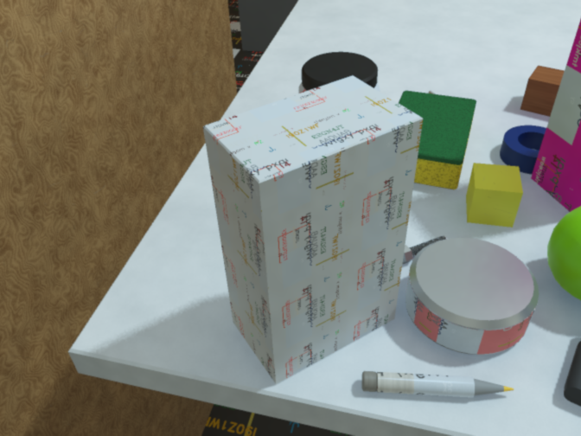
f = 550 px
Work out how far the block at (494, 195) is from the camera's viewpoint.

~17.9 inches

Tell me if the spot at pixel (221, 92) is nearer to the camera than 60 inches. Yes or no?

yes

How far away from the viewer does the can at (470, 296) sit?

~14.5 inches

